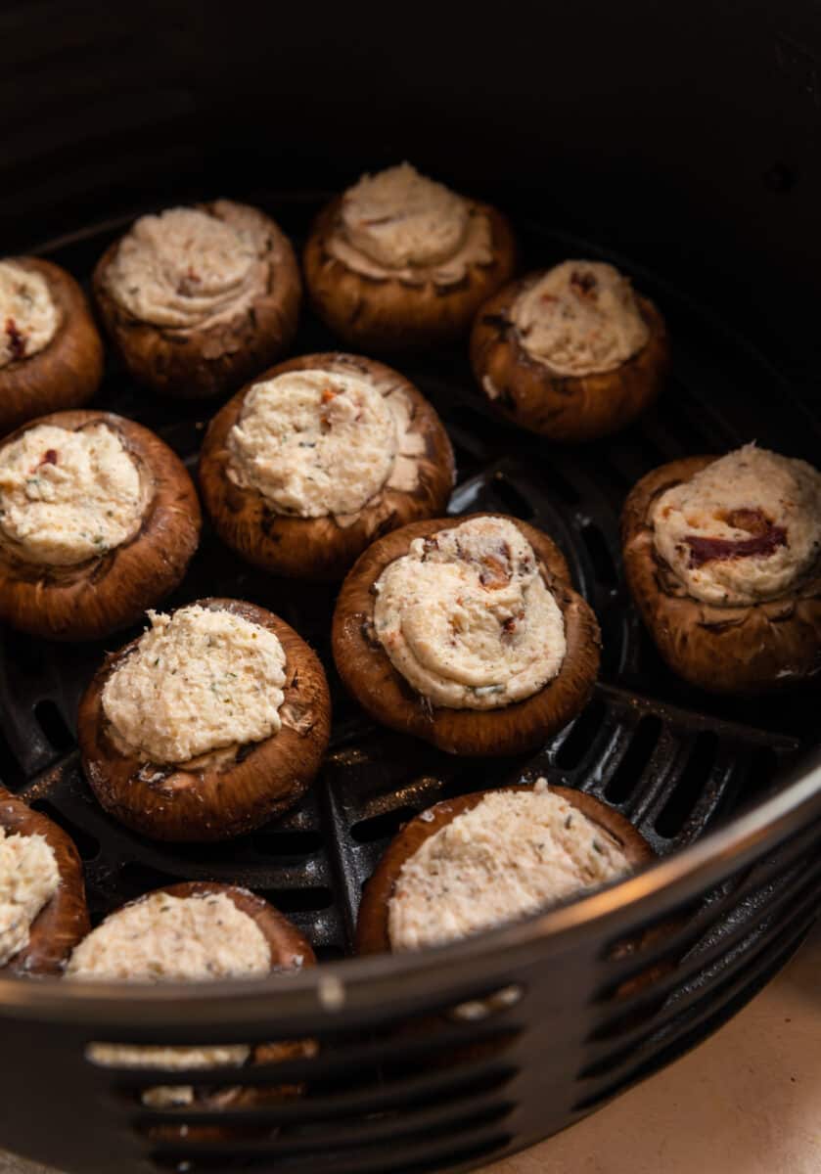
Question: Tell me the actual length of the bacon bit in filling at pixel (738, 546).
Answer: 18 mm

Question: Let me know the length of the stuffed mushroom at pixel (491, 865).
Answer: 46 mm

